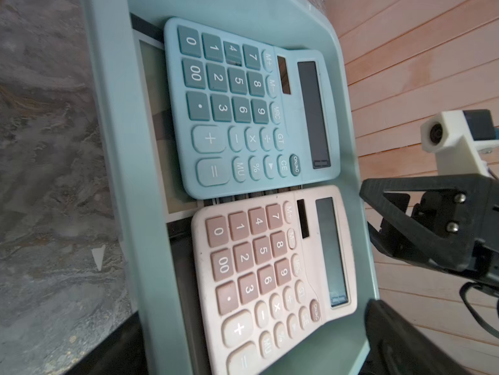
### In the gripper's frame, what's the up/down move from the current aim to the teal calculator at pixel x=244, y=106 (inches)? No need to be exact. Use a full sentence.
In the tool frame, the up-or-down offset from the tool line to the teal calculator at pixel x=244, y=106 is 3 inches up.

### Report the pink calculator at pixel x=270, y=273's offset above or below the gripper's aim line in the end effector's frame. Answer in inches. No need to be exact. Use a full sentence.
For the arm to point straight at the pink calculator at pixel x=270, y=273, its up/down shift in the gripper's frame is 1 inch down.

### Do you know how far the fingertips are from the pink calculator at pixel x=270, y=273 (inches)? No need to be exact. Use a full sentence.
The gap between the jaw tips and the pink calculator at pixel x=270, y=273 is about 2 inches.

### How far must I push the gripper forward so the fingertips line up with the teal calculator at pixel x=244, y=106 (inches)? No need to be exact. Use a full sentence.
Counting only the direction the gripper points, the teal calculator at pixel x=244, y=106 is ahead of the jaw tips by 4 inches.

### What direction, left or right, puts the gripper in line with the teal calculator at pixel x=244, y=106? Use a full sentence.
From the hand's current position, the teal calculator at pixel x=244, y=106 is to the left.

